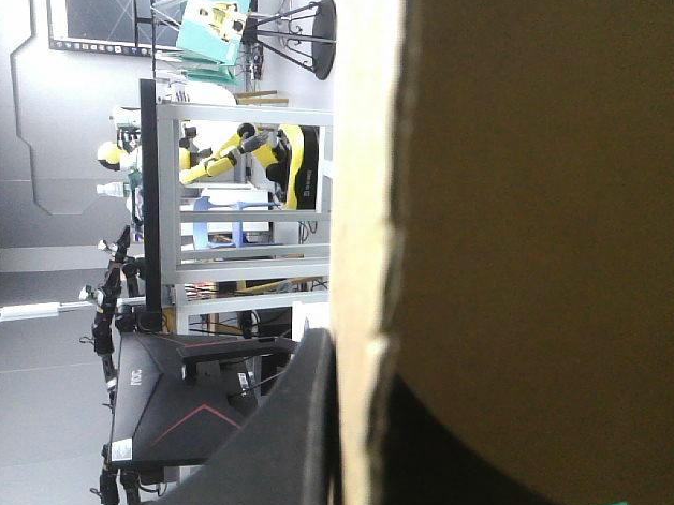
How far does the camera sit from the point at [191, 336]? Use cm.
Around 172 cm.
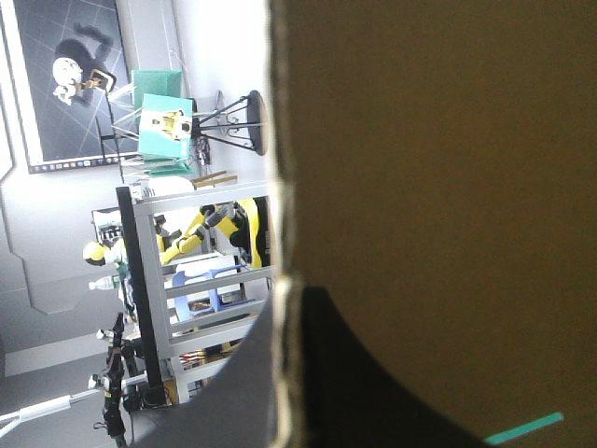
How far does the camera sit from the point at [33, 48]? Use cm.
Around 527 cm.
